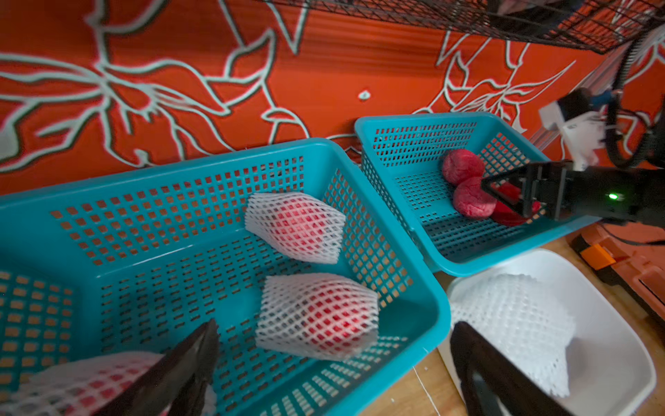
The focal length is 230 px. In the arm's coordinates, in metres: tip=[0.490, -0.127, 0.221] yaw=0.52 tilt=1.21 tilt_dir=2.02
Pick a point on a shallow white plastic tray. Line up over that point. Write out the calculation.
Shallow white plastic tray: at (610, 366)
Going straight down, the gripper lands at: (302, 386)
Offset right in the image: about 0.397 m
Offset up in the image: about 0.026 m
Image right, in the arm's axes = (cos(yaw), sin(yaw)) = (cos(0.52), sin(0.52)) = (0.868, 0.497)
Image up, in the arm's axes = (-sin(yaw), cos(yaw)) = (-0.497, 0.868)
Move = offset right * image right + offset up * image up = 0.397 * (0.868, 0.497) + 0.026 * (-0.497, 0.868) = (0.332, 0.220) m
Target = tip + move = (0.490, -0.127) + (0.332, 0.220) = (0.822, 0.093) m
Length of the move = sqrt(0.332^2 + 0.220^2) = 0.398 m
Lined up to begin with (within 0.02 m)? 0.398 >= 0.02, so no
